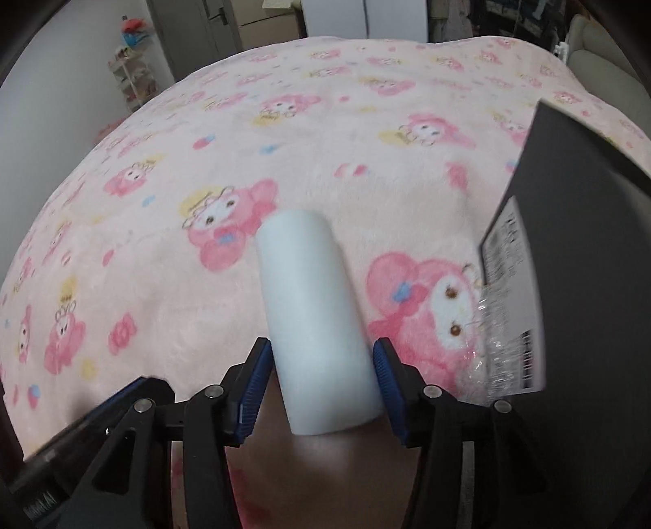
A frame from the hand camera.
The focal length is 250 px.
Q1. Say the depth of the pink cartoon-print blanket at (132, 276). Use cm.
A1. 15.6 centimetres

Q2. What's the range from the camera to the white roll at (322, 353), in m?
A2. 0.095 metres

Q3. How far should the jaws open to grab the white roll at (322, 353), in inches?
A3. 1.6 inches

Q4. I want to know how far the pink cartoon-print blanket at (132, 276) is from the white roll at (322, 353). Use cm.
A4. 16.4 centimetres

